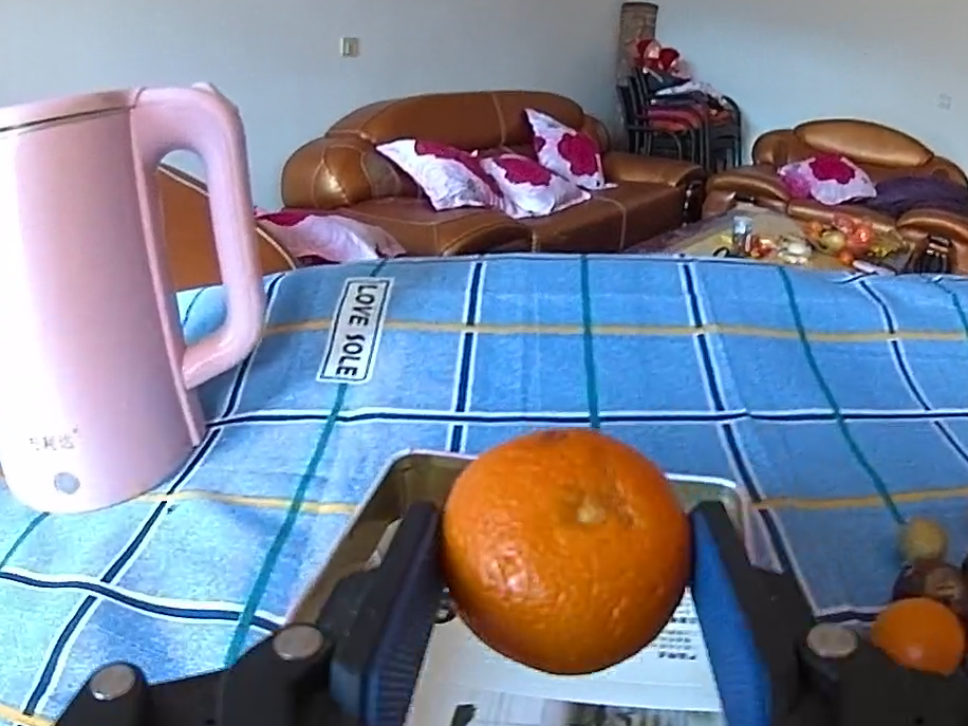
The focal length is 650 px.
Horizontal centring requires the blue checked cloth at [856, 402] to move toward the left.
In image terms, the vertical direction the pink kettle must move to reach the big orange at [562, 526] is down.
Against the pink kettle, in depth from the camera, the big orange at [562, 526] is closer.
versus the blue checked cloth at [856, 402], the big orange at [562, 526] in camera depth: closer
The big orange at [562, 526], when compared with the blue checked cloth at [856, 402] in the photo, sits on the left.
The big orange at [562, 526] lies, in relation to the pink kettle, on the right side of it in the image.
